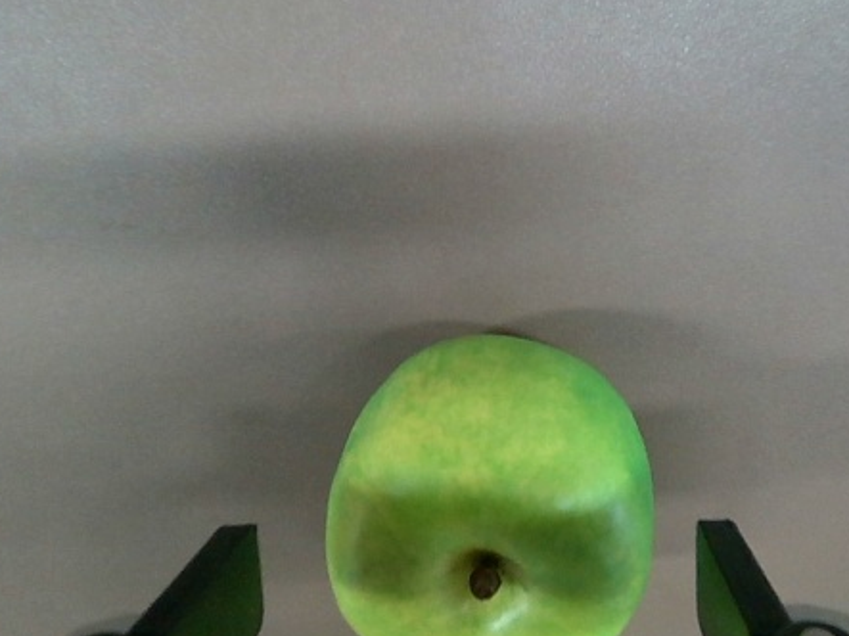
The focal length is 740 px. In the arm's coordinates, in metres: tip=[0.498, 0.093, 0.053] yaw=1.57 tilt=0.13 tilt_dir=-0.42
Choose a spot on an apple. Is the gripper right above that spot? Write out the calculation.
Apple: at (487, 506)
Spot straight below the gripper: (478, 537)
Error right in the image ≈ 0.004 m
Error up in the image ≈ 0.014 m
Image right, in the arm's axes = (cos(yaw), sin(yaw)) = (cos(1.57), sin(1.57)) = (0.001, 1.000)
Image up, in the arm's axes = (-sin(yaw), cos(yaw)) = (-1.000, 0.001)
Move = error right × image right + error up × image up = 0.004 × (0.001, 1.000) + 0.014 × (-1.000, 0.001) = (-0.014, 0.004) m
Goal = tip + move = (0.498, 0.093) + (-0.014, 0.004) = (0.484, 0.097) m
Length of the move = √((-0.014)² + 0.004²) = 0.015 m
Lined up (within 0.02 m)? 0.015 < 0.02, so yes
